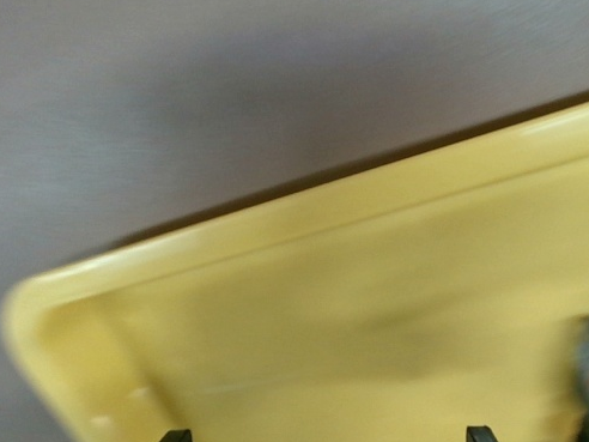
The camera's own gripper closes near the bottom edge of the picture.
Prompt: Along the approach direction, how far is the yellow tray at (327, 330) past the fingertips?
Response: Around 5.0 cm

